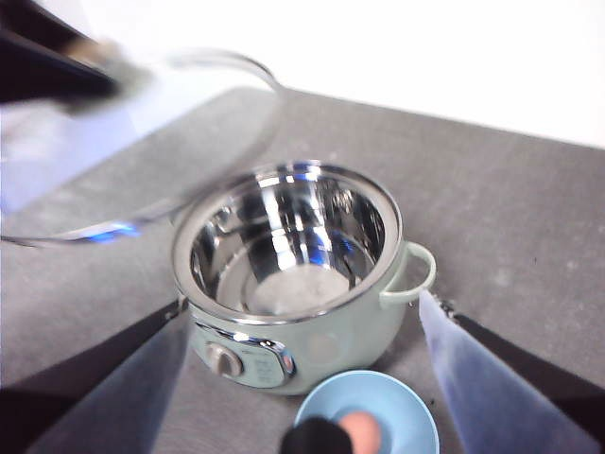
The egg @ (x=360, y=430), left or right of the fingertips, and how much? Tell me briefly. -> Measured left/right from the fingertips, the egg @ (x=360, y=430) sits 1.8 in right.
Please estimate how far the egg @ (x=360, y=430) lies ahead of the gripper tips along its pointing axis. Tell me briefly. -> Depth-wise, along the approach, the egg @ (x=360, y=430) lies in front of the fingers by 6.7 in.
